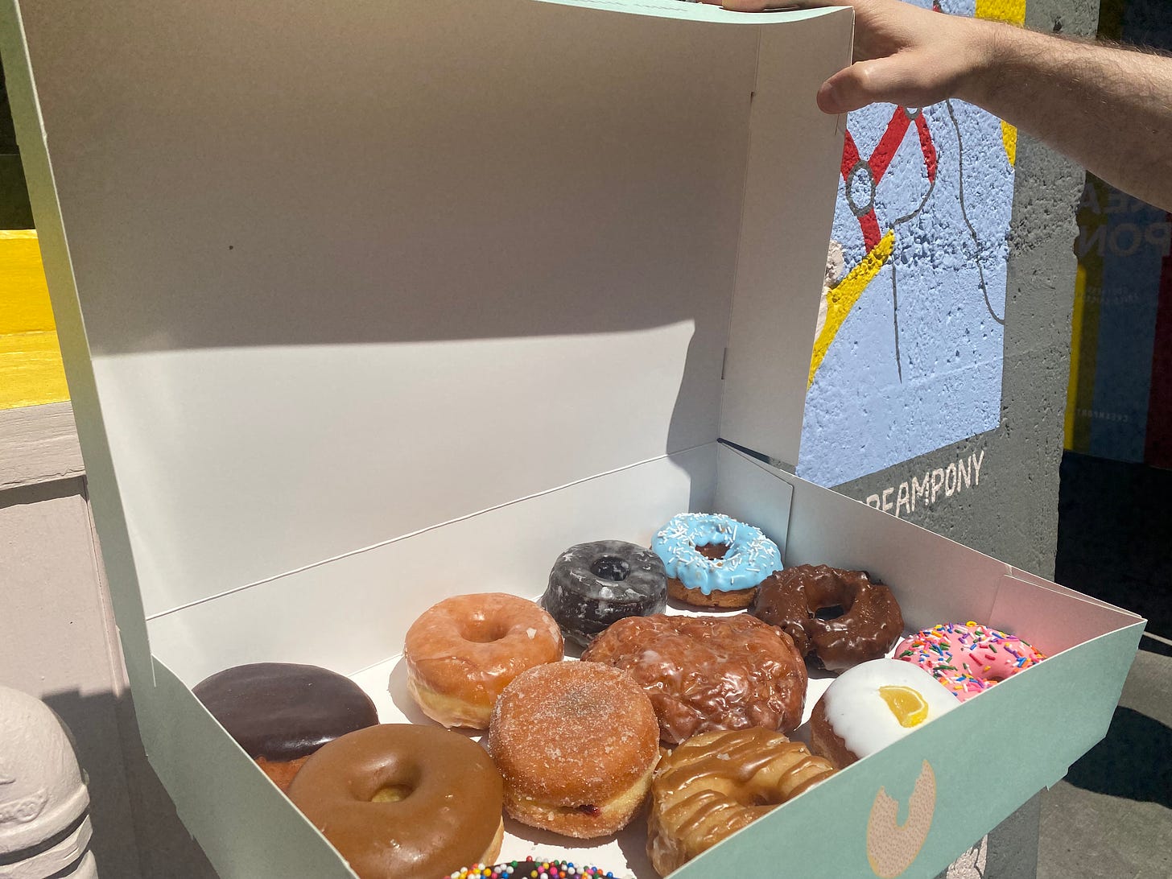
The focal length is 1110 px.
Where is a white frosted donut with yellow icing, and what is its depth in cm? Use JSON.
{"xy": [874, 709], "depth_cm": 58.2}
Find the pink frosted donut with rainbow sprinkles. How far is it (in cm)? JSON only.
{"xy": [967, 655], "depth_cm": 63.3}
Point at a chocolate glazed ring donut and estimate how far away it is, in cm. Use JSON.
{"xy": [838, 632], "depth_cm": 66.3}
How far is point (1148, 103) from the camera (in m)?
0.662
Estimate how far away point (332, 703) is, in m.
0.562
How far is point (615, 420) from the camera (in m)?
0.741
